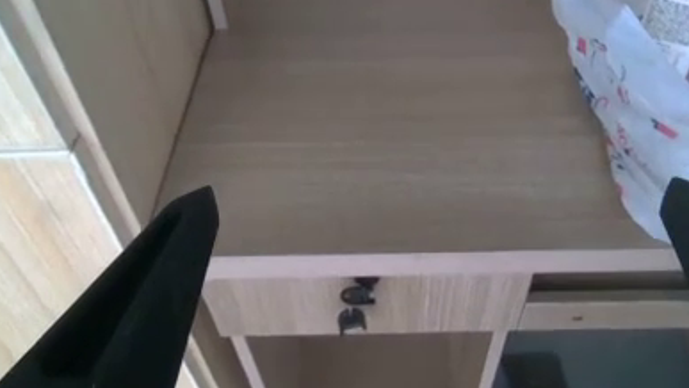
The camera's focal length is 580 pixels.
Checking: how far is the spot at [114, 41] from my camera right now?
~431 millimeters
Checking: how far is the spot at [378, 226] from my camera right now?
~468 millimeters
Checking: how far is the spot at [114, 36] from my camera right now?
~431 millimeters
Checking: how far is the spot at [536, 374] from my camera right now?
~1074 millimeters
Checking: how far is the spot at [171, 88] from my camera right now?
~544 millimeters
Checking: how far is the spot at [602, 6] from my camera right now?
~465 millimeters
